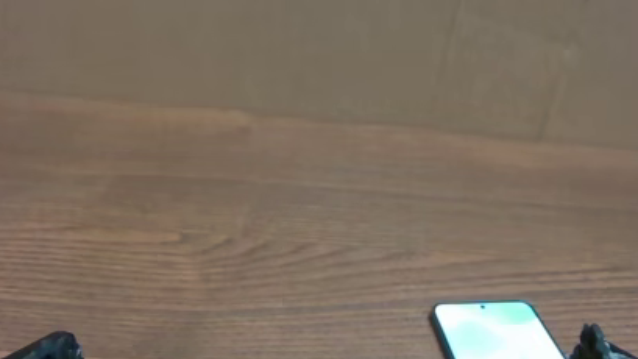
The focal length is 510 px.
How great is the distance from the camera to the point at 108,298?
0.335 m

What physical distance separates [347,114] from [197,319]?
0.365m

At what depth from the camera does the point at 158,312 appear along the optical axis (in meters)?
0.328

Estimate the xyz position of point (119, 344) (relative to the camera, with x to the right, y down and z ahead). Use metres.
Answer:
(-0.119, 0.098, 0.305)

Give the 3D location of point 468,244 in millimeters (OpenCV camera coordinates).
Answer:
(128, 55, 428)

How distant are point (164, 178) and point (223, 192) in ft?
0.191

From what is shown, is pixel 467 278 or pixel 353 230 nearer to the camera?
pixel 467 278

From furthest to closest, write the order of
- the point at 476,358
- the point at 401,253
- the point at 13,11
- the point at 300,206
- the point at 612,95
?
the point at 612,95, the point at 13,11, the point at 300,206, the point at 401,253, the point at 476,358

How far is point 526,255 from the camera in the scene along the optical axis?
0.422 meters

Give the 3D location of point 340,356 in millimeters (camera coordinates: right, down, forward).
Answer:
(14, 109, 312)

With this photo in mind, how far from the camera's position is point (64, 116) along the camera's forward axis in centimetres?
56.5

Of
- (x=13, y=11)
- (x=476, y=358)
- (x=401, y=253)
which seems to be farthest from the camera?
(x=13, y=11)

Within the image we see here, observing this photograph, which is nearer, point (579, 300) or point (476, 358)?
point (476, 358)

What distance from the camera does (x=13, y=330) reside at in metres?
0.306

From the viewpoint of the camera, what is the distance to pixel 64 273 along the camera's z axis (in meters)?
0.352

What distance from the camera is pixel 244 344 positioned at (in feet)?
1.028

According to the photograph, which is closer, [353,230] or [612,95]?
[353,230]

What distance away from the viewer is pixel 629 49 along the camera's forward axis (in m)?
0.593

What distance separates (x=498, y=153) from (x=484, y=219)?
15.5 cm

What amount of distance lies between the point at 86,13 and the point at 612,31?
60.6 cm

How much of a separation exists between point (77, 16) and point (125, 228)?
0.304 m

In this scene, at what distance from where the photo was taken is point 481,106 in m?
0.627

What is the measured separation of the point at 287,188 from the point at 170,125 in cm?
17.8
